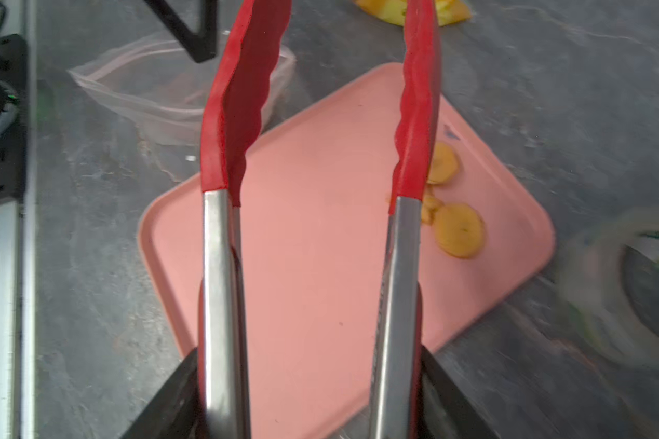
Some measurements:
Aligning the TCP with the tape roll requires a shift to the right.
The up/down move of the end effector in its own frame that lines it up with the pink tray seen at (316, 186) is 6 centimetres down.
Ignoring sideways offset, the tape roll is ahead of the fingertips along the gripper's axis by 15 centimetres.
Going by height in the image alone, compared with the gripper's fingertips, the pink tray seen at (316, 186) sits higher.
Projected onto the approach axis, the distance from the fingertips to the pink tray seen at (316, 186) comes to 22 centimetres.
